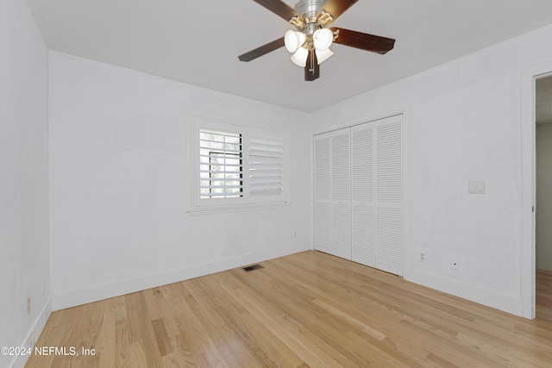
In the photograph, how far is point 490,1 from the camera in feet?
5.50

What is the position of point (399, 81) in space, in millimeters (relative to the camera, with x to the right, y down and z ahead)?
(1560, -1294, 2973)

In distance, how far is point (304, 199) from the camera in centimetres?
422

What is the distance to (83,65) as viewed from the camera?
2.38 metres

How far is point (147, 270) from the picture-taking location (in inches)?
107

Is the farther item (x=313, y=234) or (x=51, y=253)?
(x=313, y=234)

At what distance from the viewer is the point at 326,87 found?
3137mm

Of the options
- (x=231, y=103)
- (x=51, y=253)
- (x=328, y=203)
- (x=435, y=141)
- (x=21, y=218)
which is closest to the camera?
(x=21, y=218)

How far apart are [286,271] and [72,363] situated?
2.20 meters

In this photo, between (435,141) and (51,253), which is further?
(435,141)

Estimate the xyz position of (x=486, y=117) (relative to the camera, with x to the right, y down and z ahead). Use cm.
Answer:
(205, -65, 230)

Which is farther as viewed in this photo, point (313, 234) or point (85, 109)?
point (313, 234)

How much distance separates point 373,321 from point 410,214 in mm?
1426

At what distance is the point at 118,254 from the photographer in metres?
2.54

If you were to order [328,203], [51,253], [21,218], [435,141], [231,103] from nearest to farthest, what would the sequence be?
[21,218] → [51,253] → [435,141] → [231,103] → [328,203]

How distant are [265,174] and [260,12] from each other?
2.26 m

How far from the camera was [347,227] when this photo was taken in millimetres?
3682

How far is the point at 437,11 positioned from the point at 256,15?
1364 millimetres

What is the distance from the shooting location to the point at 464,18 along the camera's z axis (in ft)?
6.08

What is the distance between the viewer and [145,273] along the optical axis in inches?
106

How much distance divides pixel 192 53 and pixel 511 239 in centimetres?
348

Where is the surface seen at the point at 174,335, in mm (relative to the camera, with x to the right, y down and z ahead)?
(-801, 1199, 1863)

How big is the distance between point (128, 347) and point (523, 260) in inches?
131
